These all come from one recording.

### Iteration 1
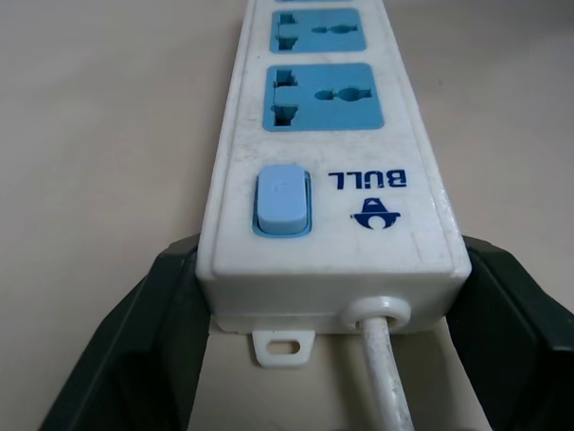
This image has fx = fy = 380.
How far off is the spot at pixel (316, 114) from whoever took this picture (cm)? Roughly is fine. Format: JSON {"estimate_cm": 10}

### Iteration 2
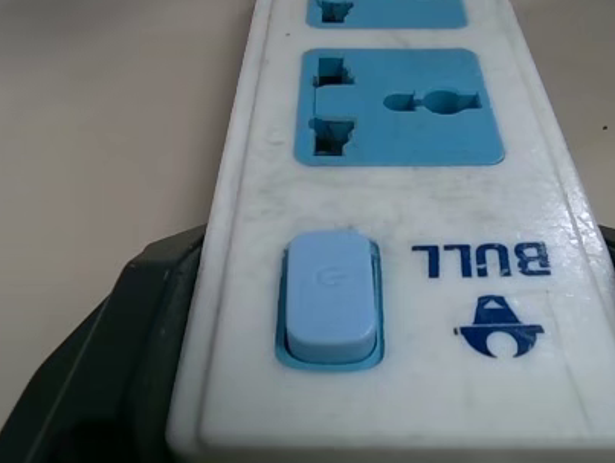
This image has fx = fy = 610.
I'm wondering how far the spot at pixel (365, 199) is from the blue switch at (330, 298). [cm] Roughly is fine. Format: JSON {"estimate_cm": 2}
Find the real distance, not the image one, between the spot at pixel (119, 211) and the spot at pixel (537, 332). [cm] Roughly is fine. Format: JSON {"estimate_cm": 9}

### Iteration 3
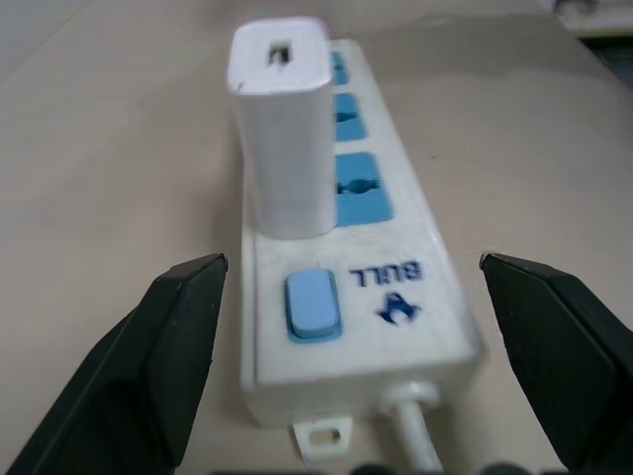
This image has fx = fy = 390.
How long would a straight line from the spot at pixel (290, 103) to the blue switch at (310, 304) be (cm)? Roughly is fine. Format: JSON {"estimate_cm": 4}
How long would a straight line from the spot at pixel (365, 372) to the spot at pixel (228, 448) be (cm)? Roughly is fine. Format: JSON {"estimate_cm": 4}
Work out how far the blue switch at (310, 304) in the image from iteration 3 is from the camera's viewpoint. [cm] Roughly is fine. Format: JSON {"estimate_cm": 9}
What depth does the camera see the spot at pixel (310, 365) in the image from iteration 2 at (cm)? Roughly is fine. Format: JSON {"estimate_cm": 7}
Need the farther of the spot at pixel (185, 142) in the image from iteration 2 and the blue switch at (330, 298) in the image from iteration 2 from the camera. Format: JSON {"estimate": "spot at pixel (185, 142) in the image from iteration 2"}
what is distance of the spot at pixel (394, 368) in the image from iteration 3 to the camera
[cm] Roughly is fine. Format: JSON {"estimate_cm": 8}
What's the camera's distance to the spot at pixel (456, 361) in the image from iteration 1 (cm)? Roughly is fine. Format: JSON {"estimate_cm": 9}
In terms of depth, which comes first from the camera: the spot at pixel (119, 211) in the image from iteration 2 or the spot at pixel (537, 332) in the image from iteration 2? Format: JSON {"estimate": "spot at pixel (537, 332) in the image from iteration 2"}
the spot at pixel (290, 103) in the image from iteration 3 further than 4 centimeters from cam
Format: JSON {"estimate": true}
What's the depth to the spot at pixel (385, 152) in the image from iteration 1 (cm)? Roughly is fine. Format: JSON {"estimate_cm": 9}
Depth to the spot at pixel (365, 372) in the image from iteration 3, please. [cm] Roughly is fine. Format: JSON {"estimate_cm": 8}
